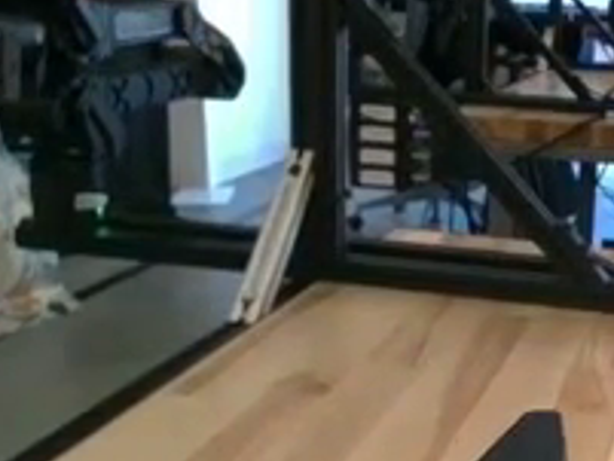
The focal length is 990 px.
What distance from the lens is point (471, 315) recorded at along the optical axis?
74.0 cm

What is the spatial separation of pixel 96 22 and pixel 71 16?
0.083ft

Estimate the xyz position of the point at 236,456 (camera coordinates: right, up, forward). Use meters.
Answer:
(-0.034, -0.119, 0.538)

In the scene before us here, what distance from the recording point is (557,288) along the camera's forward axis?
756 millimetres

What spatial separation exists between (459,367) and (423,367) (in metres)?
0.024

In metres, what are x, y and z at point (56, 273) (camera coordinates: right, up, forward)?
(-0.773, -0.147, 3.492)

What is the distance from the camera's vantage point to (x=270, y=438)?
1.825 ft

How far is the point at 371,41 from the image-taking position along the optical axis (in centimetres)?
76.4

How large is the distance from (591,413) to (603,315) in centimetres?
18.1

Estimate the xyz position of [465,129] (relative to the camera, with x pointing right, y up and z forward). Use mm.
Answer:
(121, 76, 750)

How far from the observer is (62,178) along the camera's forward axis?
36.22 inches

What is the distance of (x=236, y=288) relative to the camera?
77.7 cm

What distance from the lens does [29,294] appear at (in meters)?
3.372

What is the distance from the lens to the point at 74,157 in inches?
35.79

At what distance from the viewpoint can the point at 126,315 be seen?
337.7cm

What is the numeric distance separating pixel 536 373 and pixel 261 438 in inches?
7.30

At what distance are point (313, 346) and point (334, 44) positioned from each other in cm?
23.4
